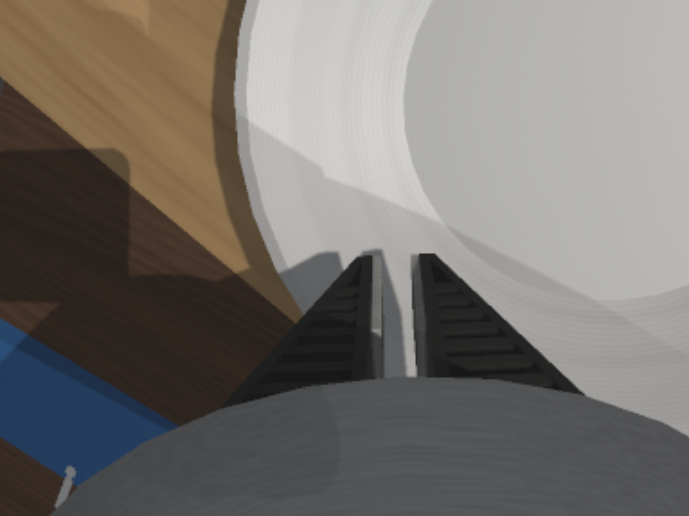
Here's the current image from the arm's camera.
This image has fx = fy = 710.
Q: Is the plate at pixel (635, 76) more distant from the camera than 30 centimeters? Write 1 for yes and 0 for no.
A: 0
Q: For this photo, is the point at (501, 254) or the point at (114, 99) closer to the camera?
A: the point at (501, 254)
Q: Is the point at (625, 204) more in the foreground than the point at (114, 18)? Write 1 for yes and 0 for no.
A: 1
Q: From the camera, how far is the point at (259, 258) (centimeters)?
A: 19.5 centimeters
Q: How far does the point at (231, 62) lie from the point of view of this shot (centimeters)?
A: 18.6 centimeters
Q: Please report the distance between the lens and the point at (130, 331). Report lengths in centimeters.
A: 21.4 centimeters
